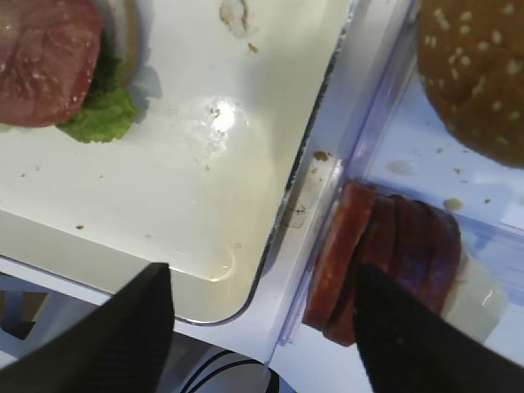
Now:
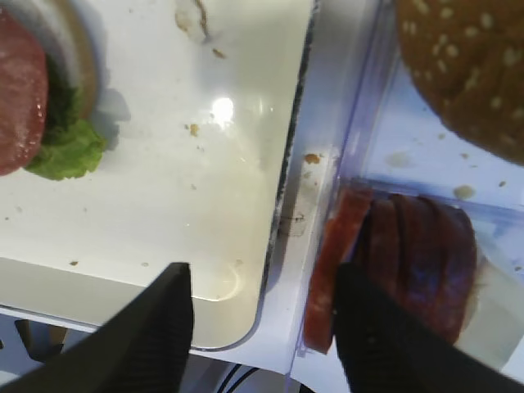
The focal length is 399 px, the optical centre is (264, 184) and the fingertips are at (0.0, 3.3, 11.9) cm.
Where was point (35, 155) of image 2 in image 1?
[74, 113]
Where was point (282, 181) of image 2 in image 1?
[295, 168]
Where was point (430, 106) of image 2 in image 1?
[437, 113]
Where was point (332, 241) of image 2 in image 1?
[346, 224]
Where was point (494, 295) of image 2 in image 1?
[471, 292]
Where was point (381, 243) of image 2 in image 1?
[379, 231]
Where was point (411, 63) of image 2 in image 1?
[426, 73]
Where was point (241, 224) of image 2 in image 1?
[247, 209]
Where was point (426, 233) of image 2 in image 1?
[419, 228]
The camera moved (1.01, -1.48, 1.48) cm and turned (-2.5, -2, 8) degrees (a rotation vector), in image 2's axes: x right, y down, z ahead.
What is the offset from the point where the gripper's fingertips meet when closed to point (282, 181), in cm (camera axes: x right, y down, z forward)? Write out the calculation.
Same point in image 1: (295, 168)
Lens distortion: small
With the camera's turn undone = (295, 168) rotated by (2.5, 2, -8) degrees = (305, 145)
Disparity in y = 145 − 181 = -36 px
Pixels from centre = 145 − 184 = -39 px
Depth = (focal length × move down − pixels from centre × move ahead) / disparity = (399 × (-1.48) − (-39) × 1.48) / (-36) = (-590.52 − (-57.72)) / (-36) = -532.8 / (-36) = 14.8 cm
Right of the camera = (x − centre x) × depth / focal length = (282 − 264) × 14.8 / 399 = 0.7 cm
Down from the camera = (y − centre y) × depth / focal length = (181 − 184) × 14.8 / 399 = -0.1 cm
From the fingertips = (right, down, depth) − fingertips = (0.7, -0.1, 14.8) − (0.0, 3.3, 11.9) = (0.7, -3.4, 2.9) cm
Would closing now pinch that exact spot? no
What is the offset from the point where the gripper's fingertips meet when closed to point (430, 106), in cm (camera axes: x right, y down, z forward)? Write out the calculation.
Same point in image 1: (437, 113)
Lens distortion: small
With the camera's turn undone = (437, 113) rotated by (2.5, 2, -8) degrees = (442, 69)
Disparity in y = 69 − 106 = -37 px
Pixels from centre = 69 − 184 = -115 px
Depth = (focal length × move down − pixels from centre × move ahead) / disparity = (399 × (-1.48) − (-115) × 1.48) / (-37) = (-590.52 − (-170.2)) / (-37) = -420.32 / (-37) = 11.4 cm
Right of the camera = (x − centre x) × depth / focal length = (430 − 264) × 11.4 / 399 = 4.7 cm
Down from the camera = (y − centre y) × depth / focal length = (106 − 184) × 11.4 / 399 = -2.2 cm
From the fingertips = (right, down, depth) − fingertips = (4.7, -2.2, 11.4) − (0.0, 3.3, 11.9) = (4.7, -5.5, -0.5) cm
Would closing now pinch that exact spot? no
